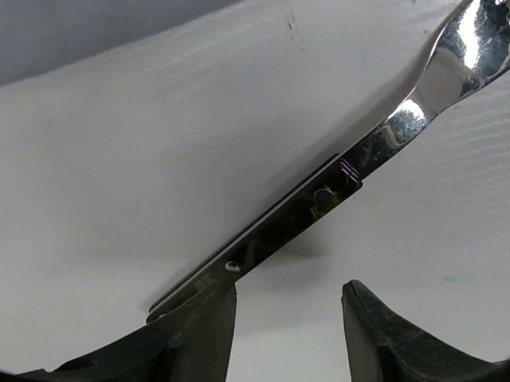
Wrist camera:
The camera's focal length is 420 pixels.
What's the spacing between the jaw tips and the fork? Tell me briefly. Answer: About 0.102 m.
